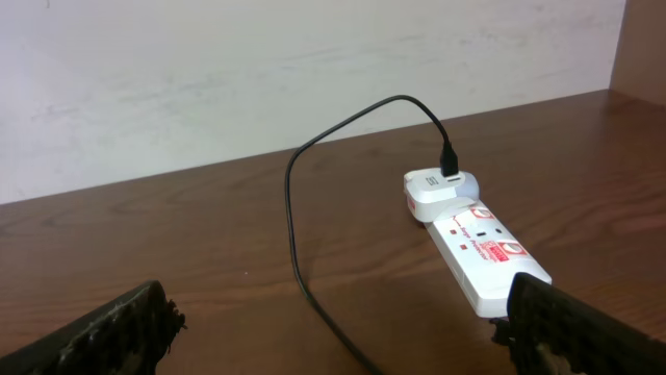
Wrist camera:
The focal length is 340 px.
the white adapter near (484, 254) lateral offset from jaws	right 13 cm
the white adapter near (484, 254) depth from viewpoint	30 cm
